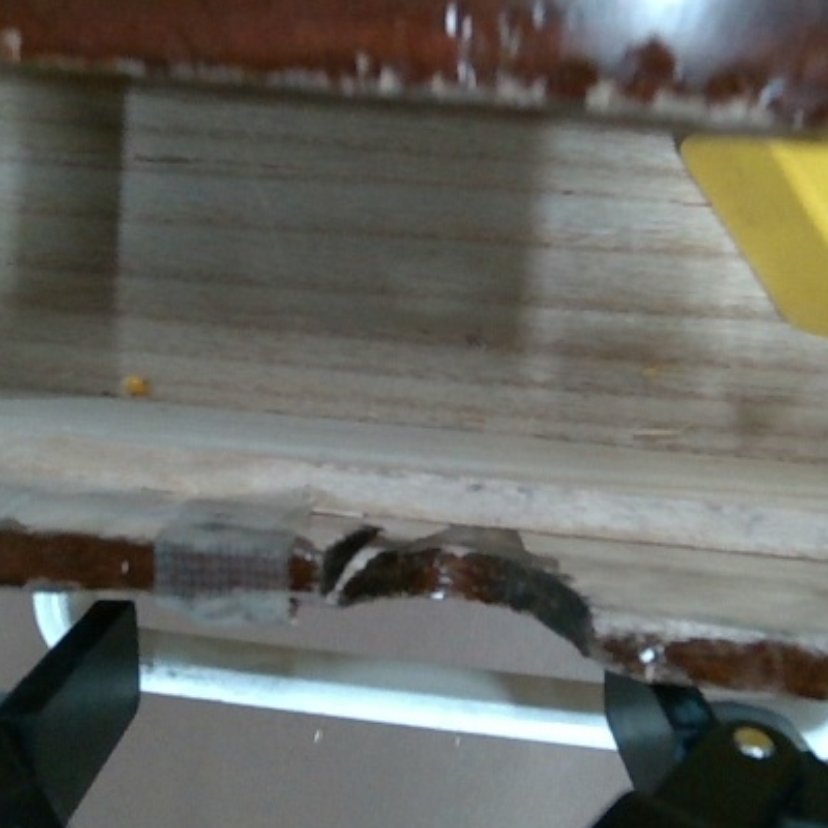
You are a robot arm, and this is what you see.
Measured at the fingertips, my distance to the handle located at x=377, y=696 is 1.0 centimeters.
